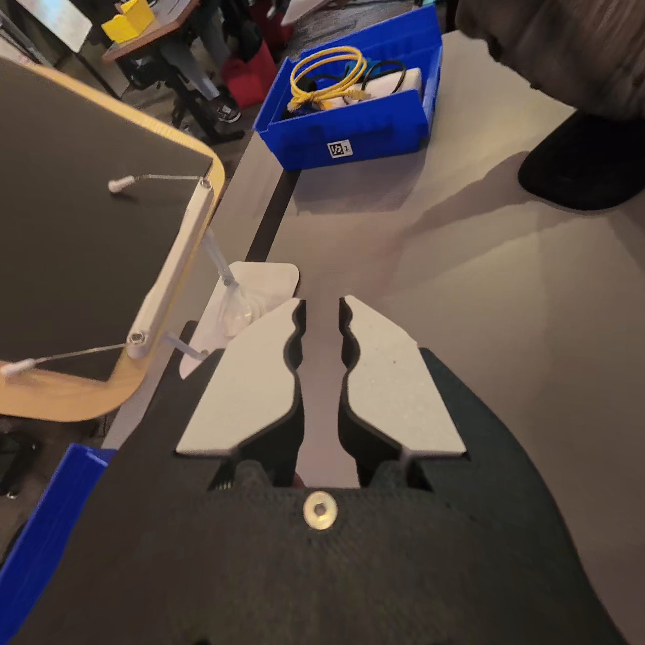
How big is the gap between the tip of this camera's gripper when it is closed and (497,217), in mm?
344

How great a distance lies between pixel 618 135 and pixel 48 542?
2.714ft

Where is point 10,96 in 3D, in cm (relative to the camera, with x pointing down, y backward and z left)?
(-22.8, -27.4, 31.5)

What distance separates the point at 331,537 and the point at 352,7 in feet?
12.356

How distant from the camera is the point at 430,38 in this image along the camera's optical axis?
46.1cm

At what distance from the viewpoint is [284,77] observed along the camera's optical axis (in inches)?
21.22

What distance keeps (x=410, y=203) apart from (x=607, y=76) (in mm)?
222

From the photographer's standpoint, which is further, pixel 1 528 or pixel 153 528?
pixel 1 528

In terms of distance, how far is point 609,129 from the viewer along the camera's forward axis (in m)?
0.333

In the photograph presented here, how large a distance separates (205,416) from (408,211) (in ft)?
1.410

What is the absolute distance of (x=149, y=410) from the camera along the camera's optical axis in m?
0.441

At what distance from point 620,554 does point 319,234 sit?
1.572 feet

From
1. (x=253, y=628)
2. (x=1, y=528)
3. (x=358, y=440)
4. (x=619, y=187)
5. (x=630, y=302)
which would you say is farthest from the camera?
(x=1, y=528)

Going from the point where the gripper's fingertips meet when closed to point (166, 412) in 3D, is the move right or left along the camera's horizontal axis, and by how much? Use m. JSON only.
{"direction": "left", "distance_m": 0.041}

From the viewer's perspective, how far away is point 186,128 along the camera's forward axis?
2.261m

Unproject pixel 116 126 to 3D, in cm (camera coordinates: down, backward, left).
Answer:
(-22.1, -30.6, 23.3)

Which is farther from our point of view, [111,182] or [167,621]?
[111,182]

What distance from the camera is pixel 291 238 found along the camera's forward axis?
0.483 metres

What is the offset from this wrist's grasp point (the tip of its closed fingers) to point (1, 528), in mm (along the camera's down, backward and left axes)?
(1097, -1284, 1693)

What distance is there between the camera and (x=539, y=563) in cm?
4.6

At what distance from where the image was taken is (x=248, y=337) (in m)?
0.098

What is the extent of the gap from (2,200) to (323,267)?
0.346 metres

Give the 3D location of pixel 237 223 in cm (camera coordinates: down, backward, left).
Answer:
(-20.4, -55.6, 17.5)

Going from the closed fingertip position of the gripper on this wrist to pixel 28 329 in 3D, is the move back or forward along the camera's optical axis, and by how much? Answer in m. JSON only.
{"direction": "forward", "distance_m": 0.083}

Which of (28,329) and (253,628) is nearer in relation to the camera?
(253,628)

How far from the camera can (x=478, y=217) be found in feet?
1.218

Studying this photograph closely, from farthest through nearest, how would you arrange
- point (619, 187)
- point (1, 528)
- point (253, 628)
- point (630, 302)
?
point (1, 528), point (619, 187), point (630, 302), point (253, 628)
